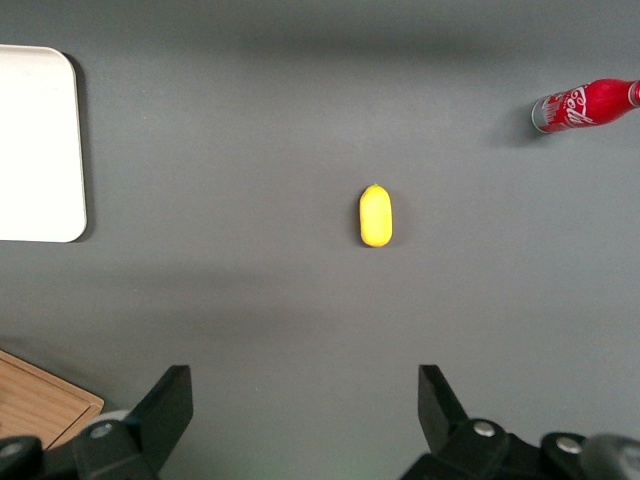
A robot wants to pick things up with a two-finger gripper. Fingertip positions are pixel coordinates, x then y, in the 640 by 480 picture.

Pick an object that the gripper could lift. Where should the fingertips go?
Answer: [[351, 216], [394, 213]]

